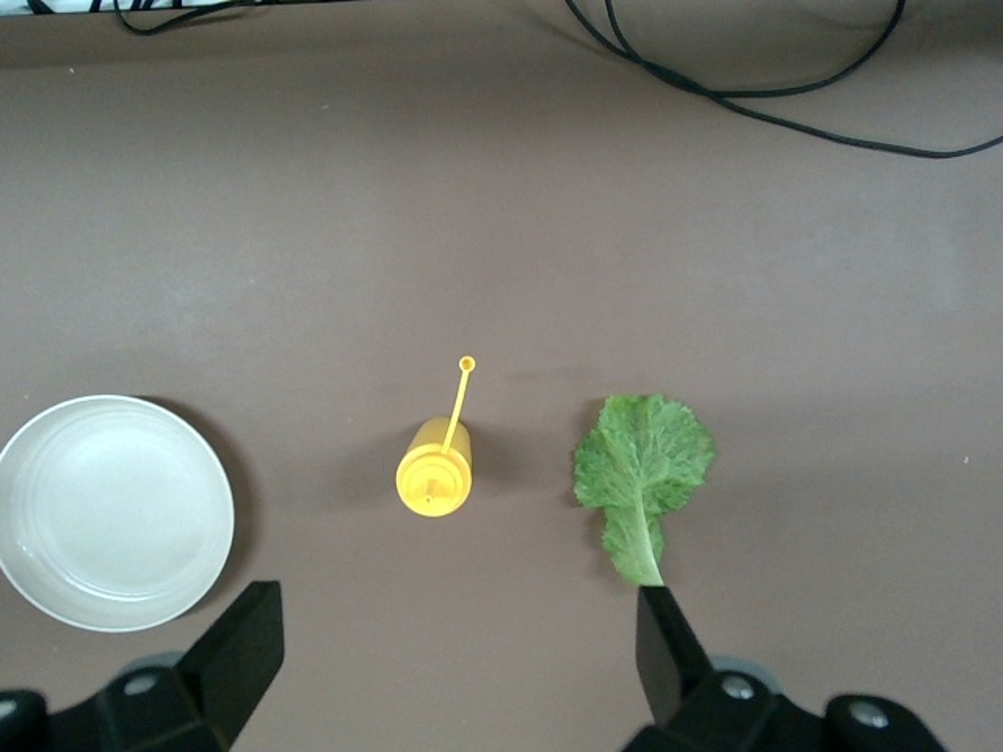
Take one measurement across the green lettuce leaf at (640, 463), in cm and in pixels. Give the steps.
True span: about 13.7 cm
Edge pixels: (606, 548), (666, 400)
Span in the image = sqrt((666 - 606)^2 + (548 - 400)^2) = 160 px
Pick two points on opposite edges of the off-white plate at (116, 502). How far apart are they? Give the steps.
True span: about 19.6 cm
Edge pixels: (116, 397), (116, 630)
Span in the image = 630 - 397 = 233 px
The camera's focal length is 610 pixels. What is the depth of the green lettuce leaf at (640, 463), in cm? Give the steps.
Distance = focal length * true span / span in the image = 610 * 13.7 / 160 = 52.2 cm
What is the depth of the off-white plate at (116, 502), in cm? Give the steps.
Distance = focal length * true span / span in the image = 610 * 19.6 / 233 = 51.3 cm
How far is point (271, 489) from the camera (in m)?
0.522
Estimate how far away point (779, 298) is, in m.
0.528
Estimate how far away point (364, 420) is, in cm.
52.1
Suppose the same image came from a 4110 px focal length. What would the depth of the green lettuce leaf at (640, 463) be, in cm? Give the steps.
Distance = focal length * true span / span in the image = 4110 * 13.7 / 160 = 351.9 cm
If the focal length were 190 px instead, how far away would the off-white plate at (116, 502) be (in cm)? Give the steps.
Distance = focal length * true span / span in the image = 190 * 19.6 / 233 = 16.0 cm
